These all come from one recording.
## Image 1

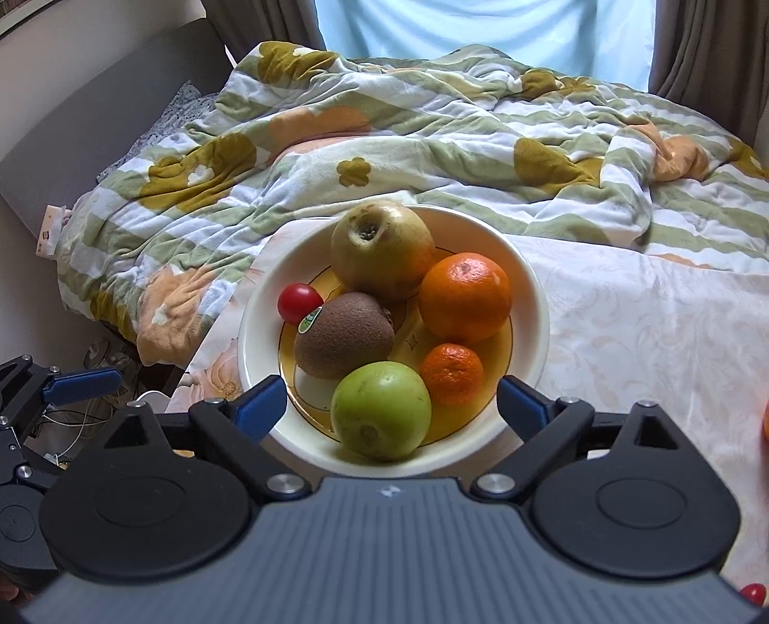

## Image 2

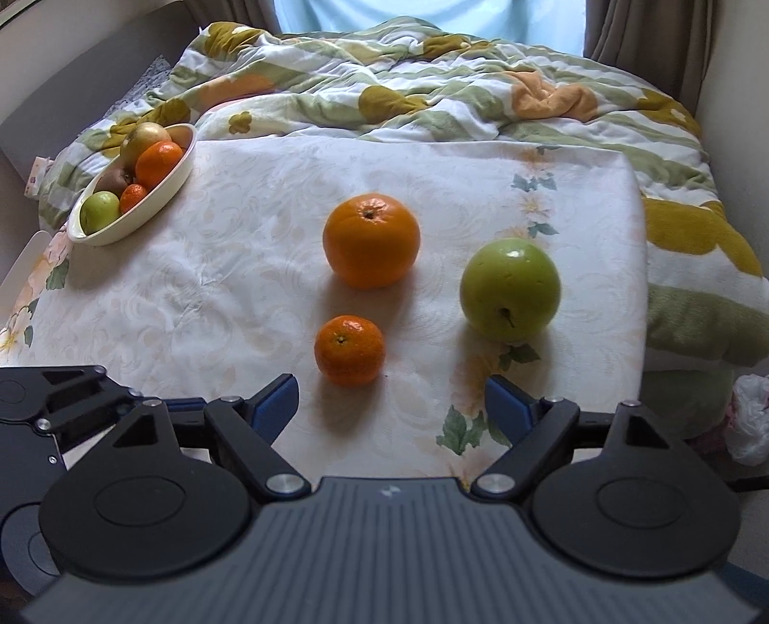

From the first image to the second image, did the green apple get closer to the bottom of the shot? No
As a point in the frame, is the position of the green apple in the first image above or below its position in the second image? Below
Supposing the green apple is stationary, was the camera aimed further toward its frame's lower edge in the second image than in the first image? Yes
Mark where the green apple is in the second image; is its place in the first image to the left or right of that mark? Left
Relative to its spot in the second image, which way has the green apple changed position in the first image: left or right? Left
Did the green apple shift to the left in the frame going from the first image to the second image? No
